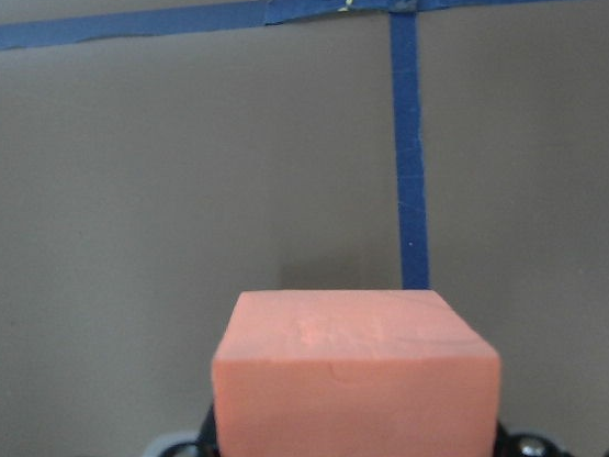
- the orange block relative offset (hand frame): Left 0.005 m, up 0.031 m, back 0.057 m
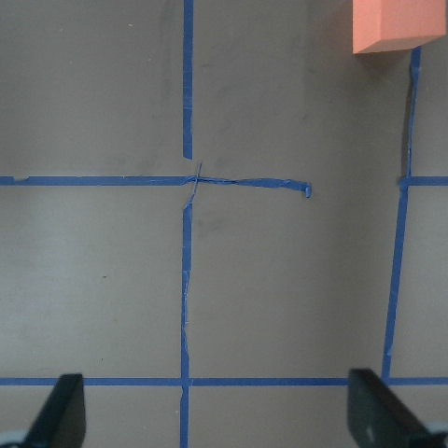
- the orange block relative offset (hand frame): Right 0.174 m, up 0.216 m, forward 0.249 m
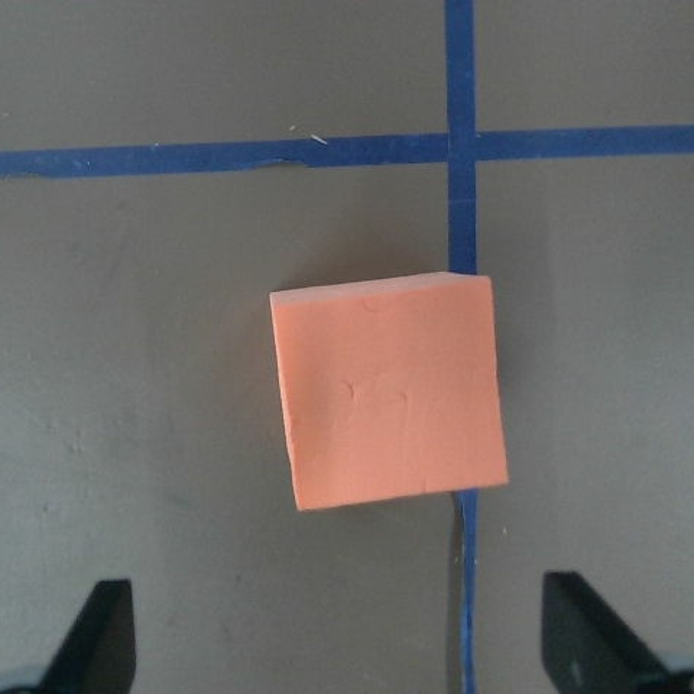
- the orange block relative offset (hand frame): Right 0.016 m, up 0.053 m, forward 0.029 m
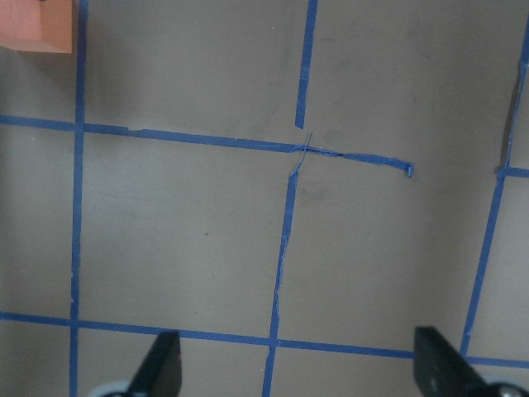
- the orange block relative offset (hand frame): Left 0.230 m, up 0.202 m, forward 0.216 m
